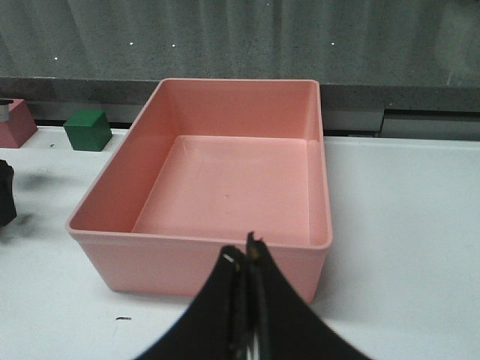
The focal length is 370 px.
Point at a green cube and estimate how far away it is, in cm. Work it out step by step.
Location: (87, 127)
Edges: (87, 109), (87, 150)
Apparent size = 150 − 109 = 41 px
True size ≈ 6.6 cm
Distance from the camera = focal length × true size / apparent size = 370 × 6.6 / 41 = 59.6 cm
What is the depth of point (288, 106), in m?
0.569
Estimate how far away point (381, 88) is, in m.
0.545
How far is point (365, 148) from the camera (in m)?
0.581
